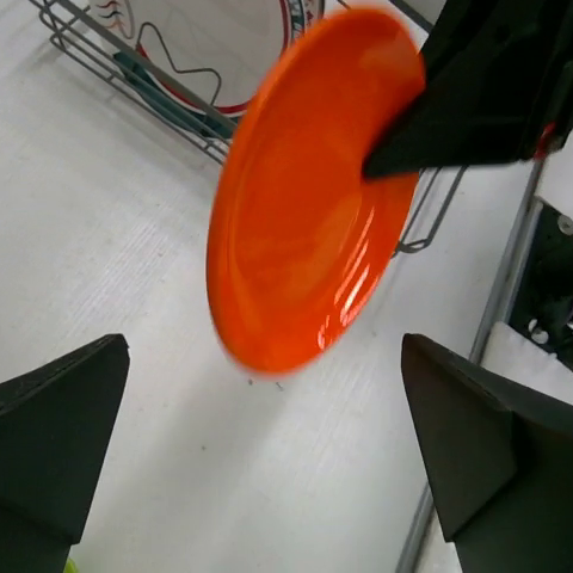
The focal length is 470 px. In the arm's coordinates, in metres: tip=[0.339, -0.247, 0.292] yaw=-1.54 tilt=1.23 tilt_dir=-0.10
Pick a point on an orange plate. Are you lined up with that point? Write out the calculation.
Orange plate: at (303, 233)
Where the gripper would land if lowered vertically: (239, 359)
Offset right in the image ≈ 0.031 m
Offset up in the image ≈ 0.060 m
Image right, in the arm's axes = (cos(yaw), sin(yaw)) = (cos(-1.54), sin(-1.54)) = (0.031, -1.000)
Image up, in the arm's axes = (-sin(yaw), cos(yaw)) = (1.000, 0.031)
Move = offset right × image right + offset up × image up = 0.031 × (0.031, -1.000) + 0.060 × (1.000, 0.031) = (0.061, -0.029) m
New position = tip + move = (0.339, -0.247) + (0.061, -0.029) = (0.400, -0.276) m
Length of the move = √(0.061² + (-0.029)²) = 0.068 m
Lined up (within 0.02 m)? 0.068 ≥ 0.02, so no
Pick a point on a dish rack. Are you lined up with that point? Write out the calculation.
Dish rack: at (78, 35)
Where the gripper would land if lowered vertically: (239, 359)
Offset right in the image ≈ -0.111 m
Offset up in the image ≈ 0.341 m
Image right, in the arm's axes = (cos(yaw), sin(yaw)) = (cos(-1.54), sin(-1.54)) = (0.031, -1.000)
Image up, in the arm's axes = (-sin(yaw), cos(yaw)) = (1.000, 0.031)
Move = offset right × image right + offset up × image up = -0.111 × (0.031, -1.000) + 0.341 × (1.000, 0.031) = (0.338, 0.122) m
New position = tip + move = (0.339, -0.247) + (0.338, 0.122) = (0.677, -0.125) m
Length of the move = √(0.338² + 0.122²) = 0.359 m
Lined up (within 0.02 m)? 0.359 ≥ 0.02, so no
